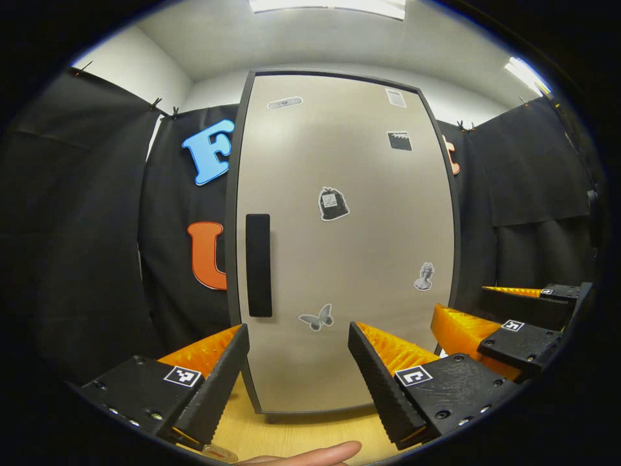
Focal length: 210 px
The z-distance from the camera to the spot at pixel 448,172 is 32 centimetres.
From the lens, the spot at pixel 279,167 is about 27 centimetres away.
From where the picture was taken, the spot at pixel 281,150 is about 27 centimetres away.
The z-distance from the camera to the spot at pixel 282,360 is 26 centimetres.
distance from the spot at pixel 281,150 to the spot at pixel 279,167 is roughly 3 centimetres
